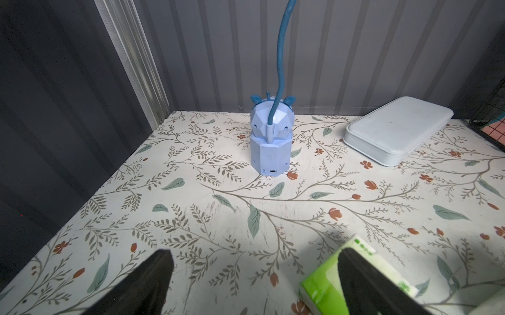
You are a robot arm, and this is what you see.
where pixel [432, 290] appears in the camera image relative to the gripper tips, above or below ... below
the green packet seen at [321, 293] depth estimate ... 0.136 m
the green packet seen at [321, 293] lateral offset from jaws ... right: 0.054 m
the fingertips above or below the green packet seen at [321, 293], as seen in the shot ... above
